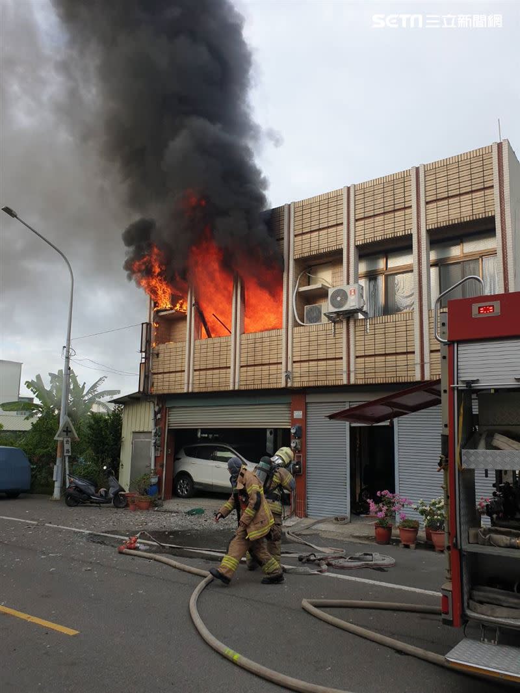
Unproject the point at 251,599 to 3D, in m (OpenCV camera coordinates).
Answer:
(-0.09, 2.76, 5.79)

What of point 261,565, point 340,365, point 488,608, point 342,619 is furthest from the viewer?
point 340,365

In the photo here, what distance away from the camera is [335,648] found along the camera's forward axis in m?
4.35

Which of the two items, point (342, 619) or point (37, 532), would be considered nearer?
point (342, 619)

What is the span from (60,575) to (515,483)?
214 inches

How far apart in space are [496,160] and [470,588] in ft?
30.3

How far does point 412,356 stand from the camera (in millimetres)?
10805

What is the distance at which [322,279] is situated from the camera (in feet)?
42.4

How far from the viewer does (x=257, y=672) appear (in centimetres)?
384

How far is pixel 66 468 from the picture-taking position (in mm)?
15227

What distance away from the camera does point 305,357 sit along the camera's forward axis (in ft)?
40.2

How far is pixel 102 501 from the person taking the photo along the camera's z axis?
44.8ft

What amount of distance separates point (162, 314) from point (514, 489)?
12.2m

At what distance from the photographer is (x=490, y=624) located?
354 cm

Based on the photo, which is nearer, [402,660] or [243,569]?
[402,660]

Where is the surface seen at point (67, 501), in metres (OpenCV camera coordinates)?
(-4.98, 4.02, 13.75)

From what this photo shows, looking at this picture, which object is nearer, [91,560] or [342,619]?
[342,619]

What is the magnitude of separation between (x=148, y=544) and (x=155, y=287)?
8312 millimetres

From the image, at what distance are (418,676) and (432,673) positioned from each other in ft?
0.44

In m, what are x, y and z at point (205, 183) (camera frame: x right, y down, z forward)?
(-1.42, -4.27, 13.85)

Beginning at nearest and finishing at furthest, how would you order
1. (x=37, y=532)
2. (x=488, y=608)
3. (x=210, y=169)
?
(x=488, y=608), (x=37, y=532), (x=210, y=169)

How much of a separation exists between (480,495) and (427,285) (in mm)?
4246

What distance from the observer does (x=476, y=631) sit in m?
3.68
